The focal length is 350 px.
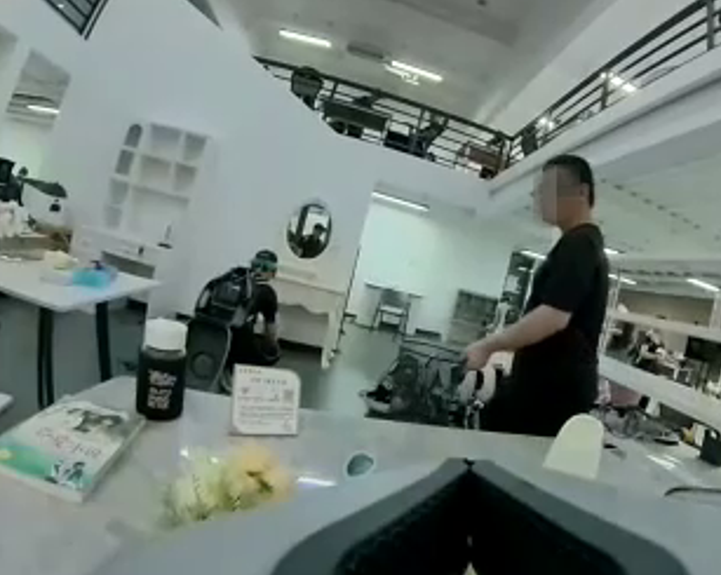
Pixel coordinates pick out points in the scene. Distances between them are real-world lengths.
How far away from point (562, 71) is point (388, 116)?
2.932 metres

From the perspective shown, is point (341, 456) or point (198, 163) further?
point (198, 163)

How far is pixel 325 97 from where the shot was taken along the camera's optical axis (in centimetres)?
530.8

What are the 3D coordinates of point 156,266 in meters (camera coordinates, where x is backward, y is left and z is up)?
(-3.414, 1.978, 0.195)

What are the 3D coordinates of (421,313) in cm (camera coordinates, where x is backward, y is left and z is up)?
(-598.3, -102.0, -44.2)

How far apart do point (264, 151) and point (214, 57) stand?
4.102 feet

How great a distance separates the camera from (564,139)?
2.952 metres

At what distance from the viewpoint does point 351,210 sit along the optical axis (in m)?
3.780

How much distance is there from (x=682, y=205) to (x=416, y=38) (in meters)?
6.057

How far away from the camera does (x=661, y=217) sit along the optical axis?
3214mm

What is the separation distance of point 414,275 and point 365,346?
1.899 m

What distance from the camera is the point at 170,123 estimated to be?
3.475 metres

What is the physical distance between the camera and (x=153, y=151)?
3473mm

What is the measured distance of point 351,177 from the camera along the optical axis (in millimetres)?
3796

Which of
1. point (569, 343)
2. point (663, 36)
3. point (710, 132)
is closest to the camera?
point (569, 343)

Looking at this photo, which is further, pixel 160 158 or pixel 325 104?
pixel 325 104

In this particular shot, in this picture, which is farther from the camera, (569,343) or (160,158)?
(160,158)

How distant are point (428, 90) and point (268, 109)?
5581mm

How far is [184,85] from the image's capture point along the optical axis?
11.464 ft

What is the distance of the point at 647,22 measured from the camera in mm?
2829

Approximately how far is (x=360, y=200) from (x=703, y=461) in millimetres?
3739

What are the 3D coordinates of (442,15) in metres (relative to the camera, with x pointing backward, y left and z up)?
(-5.529, -1.222, 5.081)

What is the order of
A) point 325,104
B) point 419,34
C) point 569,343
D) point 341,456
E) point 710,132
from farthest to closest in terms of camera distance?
point 419,34, point 325,104, point 710,132, point 569,343, point 341,456
